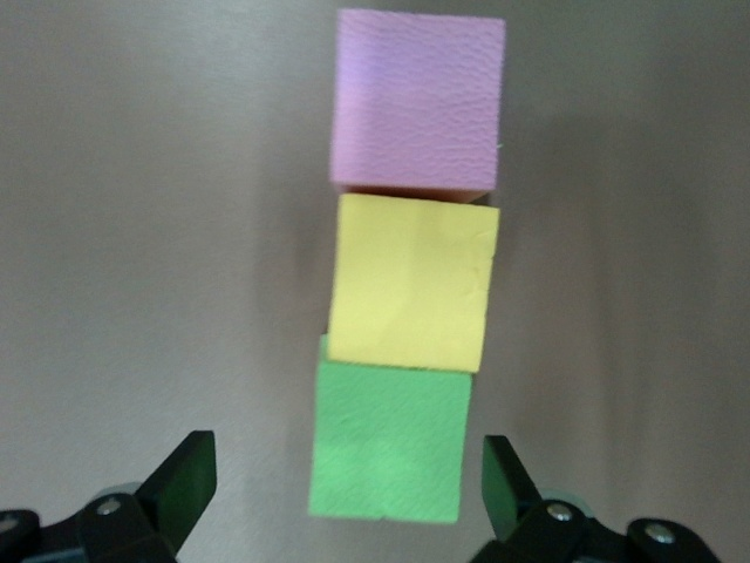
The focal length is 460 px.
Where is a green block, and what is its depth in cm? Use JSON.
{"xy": [389, 422], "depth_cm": 17.4}
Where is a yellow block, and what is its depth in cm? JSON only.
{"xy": [413, 257], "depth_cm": 16.9}
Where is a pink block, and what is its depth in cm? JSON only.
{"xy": [417, 76], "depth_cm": 16.0}
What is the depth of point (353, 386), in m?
0.17
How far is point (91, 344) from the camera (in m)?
0.22
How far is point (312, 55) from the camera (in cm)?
21.6
